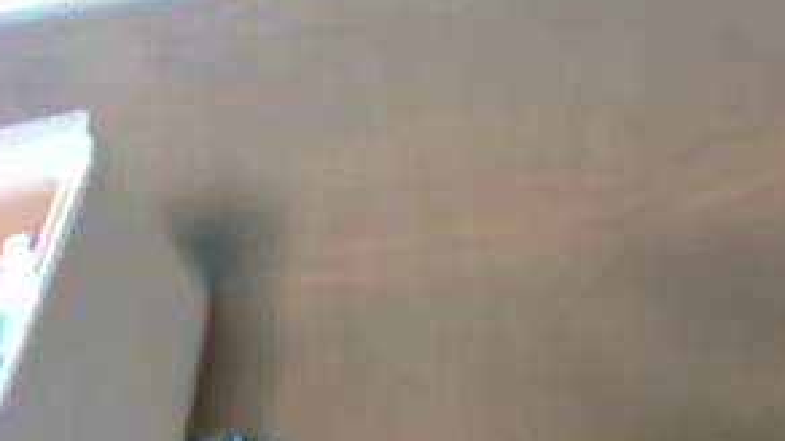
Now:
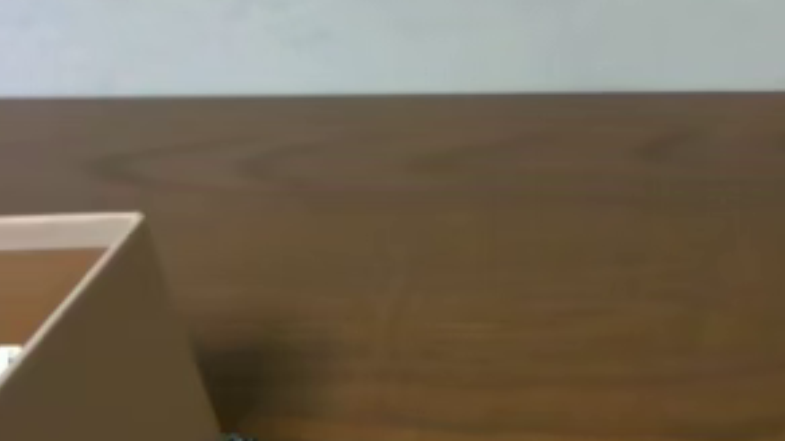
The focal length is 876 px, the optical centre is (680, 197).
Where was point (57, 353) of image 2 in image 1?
[70, 264]
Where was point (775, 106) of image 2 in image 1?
out of view
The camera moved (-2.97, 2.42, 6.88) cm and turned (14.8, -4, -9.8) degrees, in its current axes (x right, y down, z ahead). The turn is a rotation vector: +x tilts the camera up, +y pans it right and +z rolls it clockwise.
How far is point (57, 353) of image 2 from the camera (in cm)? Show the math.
In image 1: (70, 264)
Lens distortion: small
Without the rotation = (70, 264) rotated by (-14.8, 4, 9.8) degrees = (114, 390)
Shift in x = 114 - 57 = 57 px
Pixels from centre = 114 - 680 = -566 px
Depth = (focal length * move right - pixels from centre * move ahead) / shift = (876 * (-2.97) - (-566) * 6.88) / 57 = (-2601.72 - (-3894.08)) / 57 = 1292.36 / 57 = 22.7 cm
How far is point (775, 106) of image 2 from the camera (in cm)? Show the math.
In image 1: out of view, so can't triangulate
Depth by eye: about 59.7 cm
